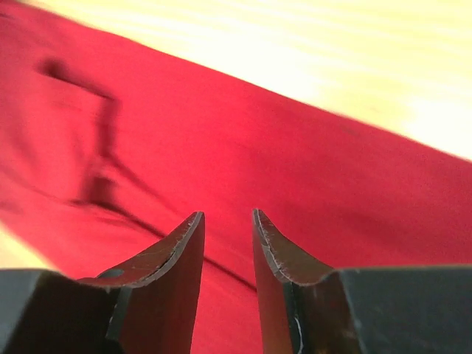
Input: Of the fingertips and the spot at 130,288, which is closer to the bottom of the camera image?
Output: the spot at 130,288
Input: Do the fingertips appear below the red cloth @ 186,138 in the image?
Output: yes
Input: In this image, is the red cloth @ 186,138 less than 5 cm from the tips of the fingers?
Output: no
